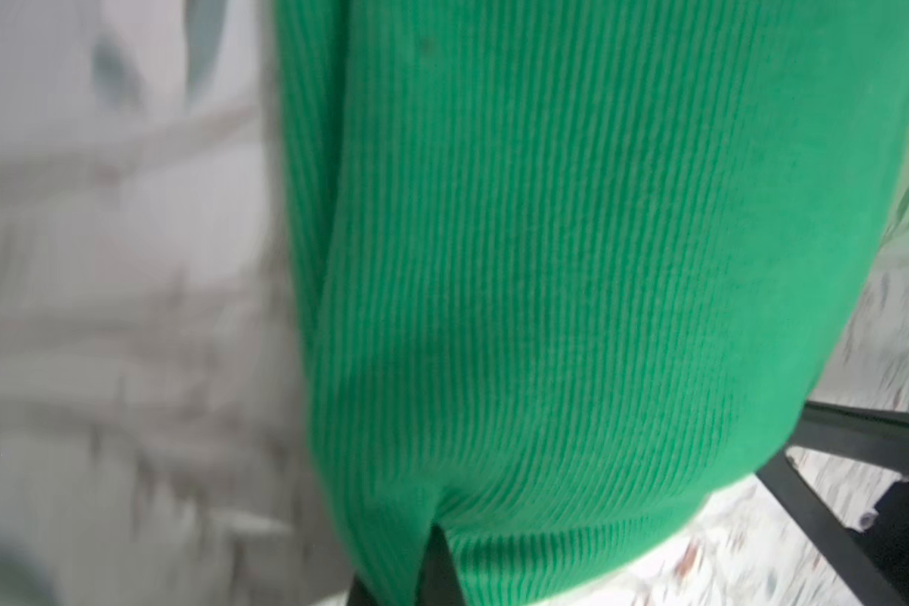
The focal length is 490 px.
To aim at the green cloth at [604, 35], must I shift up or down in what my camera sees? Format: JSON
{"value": "up"}

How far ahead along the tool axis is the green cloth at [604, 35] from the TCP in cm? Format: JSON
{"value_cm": 1.8}

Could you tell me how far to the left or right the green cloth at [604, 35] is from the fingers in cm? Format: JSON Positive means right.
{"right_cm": 3.0}

